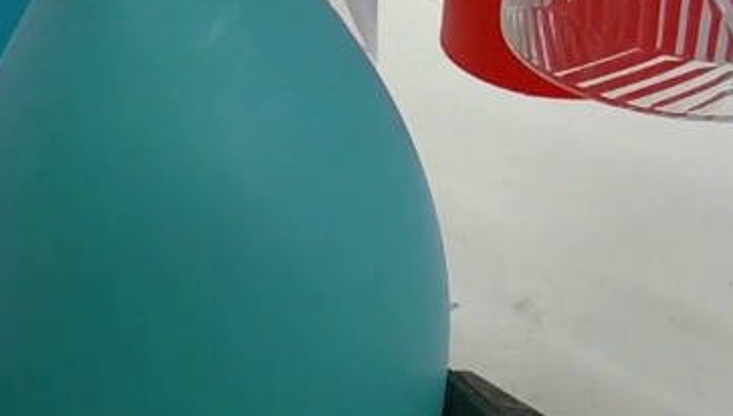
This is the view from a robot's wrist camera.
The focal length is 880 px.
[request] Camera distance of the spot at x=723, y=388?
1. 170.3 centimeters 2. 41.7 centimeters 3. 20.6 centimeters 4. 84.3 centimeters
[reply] 2
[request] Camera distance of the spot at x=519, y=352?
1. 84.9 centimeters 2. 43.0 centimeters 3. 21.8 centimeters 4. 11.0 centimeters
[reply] 2
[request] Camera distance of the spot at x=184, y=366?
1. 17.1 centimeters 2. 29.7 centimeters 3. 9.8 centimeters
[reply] 3
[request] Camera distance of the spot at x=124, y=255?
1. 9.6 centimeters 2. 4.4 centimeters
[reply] 1
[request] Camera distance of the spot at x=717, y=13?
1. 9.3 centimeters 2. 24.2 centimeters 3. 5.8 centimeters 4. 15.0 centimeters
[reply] 4
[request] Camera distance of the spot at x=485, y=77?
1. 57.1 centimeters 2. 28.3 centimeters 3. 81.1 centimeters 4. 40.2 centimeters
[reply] 2
